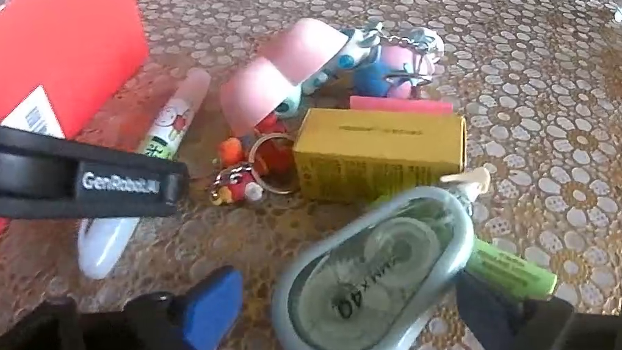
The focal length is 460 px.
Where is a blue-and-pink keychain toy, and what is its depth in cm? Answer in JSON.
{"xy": [392, 54], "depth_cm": 23.4}
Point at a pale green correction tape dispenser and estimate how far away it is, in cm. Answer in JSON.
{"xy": [380, 283], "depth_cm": 12.9}
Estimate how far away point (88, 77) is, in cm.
23.9
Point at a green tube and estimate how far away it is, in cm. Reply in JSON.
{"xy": [511, 271], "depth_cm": 16.0}
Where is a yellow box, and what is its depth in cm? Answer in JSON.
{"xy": [383, 152], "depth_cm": 17.9}
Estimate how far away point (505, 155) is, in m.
0.226
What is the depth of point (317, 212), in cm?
20.0
